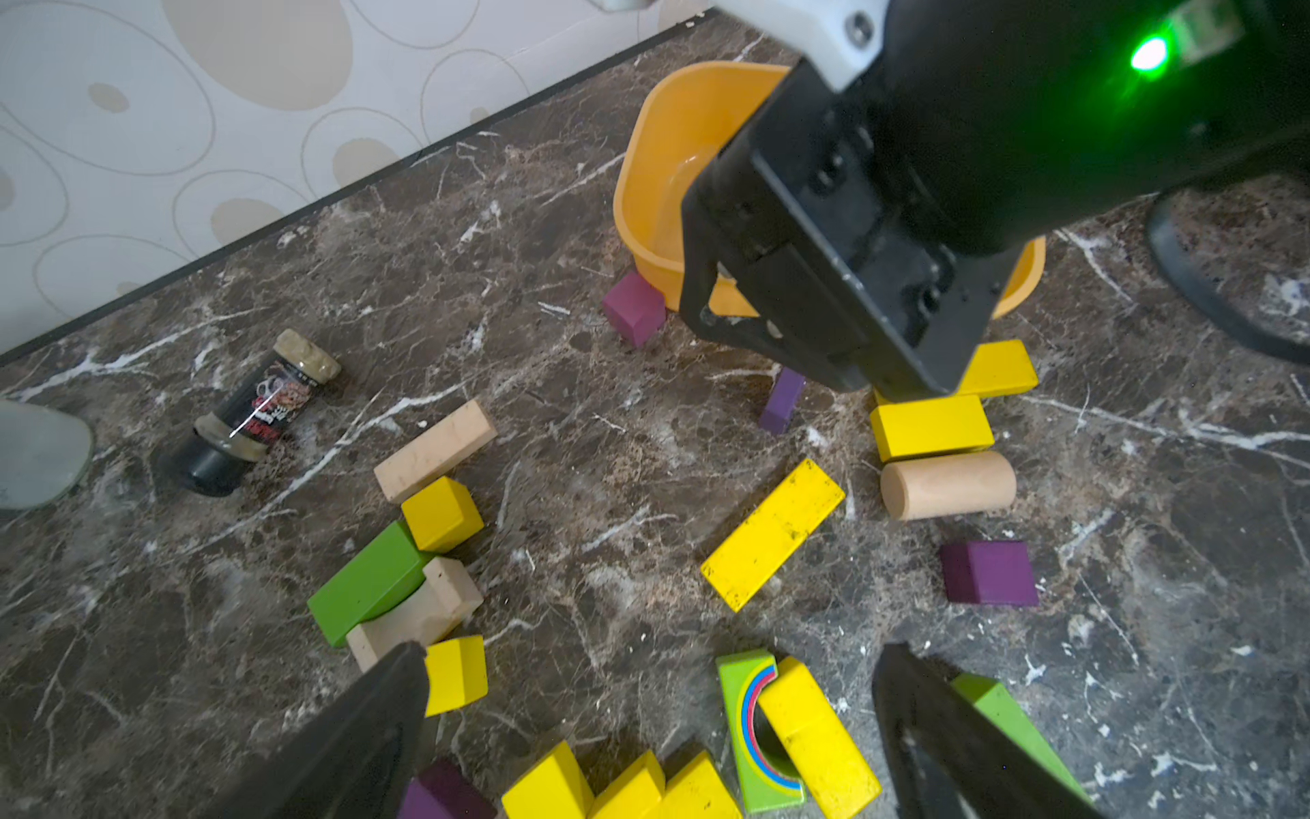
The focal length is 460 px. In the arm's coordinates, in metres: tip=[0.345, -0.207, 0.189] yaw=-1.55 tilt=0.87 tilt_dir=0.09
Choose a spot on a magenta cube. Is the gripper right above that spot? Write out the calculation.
Magenta cube: pixel (984, 567)
Spot straight below the gripper: (675, 630)
Error right in the image ~ 0.158 m
Error up in the image ~ 0.028 m
Image right, in the arm's axes = (cos(yaw), sin(yaw)) = (cos(-1.55), sin(-1.55)) = (0.021, -1.000)
Image up, in the arm's axes = (-sin(yaw), cos(yaw)) = (1.000, 0.021)
Move = error right * image right + error up * image up = 0.158 * (0.021, -1.000) + 0.028 * (1.000, 0.021) = (0.031, -0.157) m
Goal = tip + move = (0.345, -0.207) + (0.031, -0.157) = (0.376, -0.364) m
Distance to move = sqrt(0.031**2 + (-0.157)**2) = 0.160 m
Lined up (within 0.02 m)? 0.160 >= 0.02, so no
